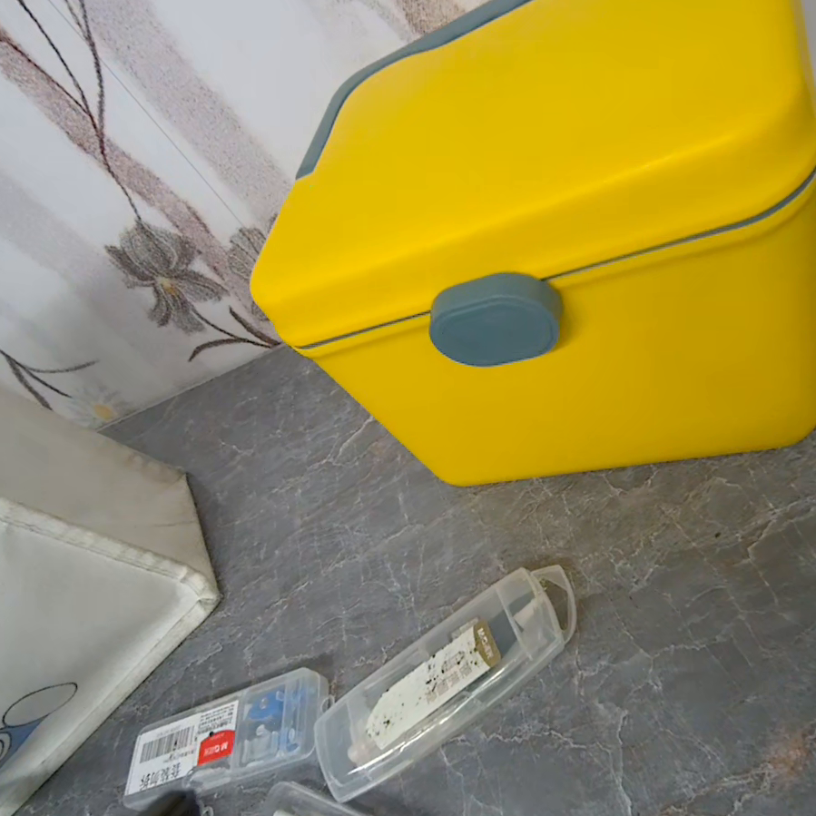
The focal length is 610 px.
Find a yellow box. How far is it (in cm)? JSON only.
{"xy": [541, 264], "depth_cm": 19.8}
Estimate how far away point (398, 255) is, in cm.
21.1
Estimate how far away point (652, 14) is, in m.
0.208
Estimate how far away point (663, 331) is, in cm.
21.8
